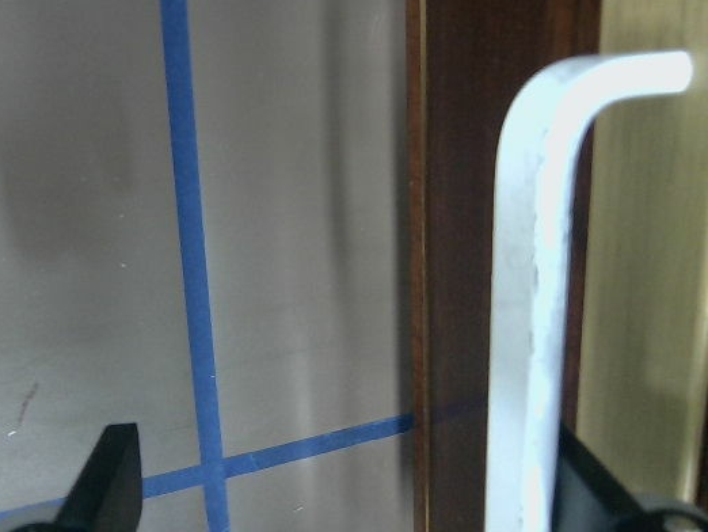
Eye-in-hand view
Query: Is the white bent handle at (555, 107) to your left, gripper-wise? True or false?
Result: false
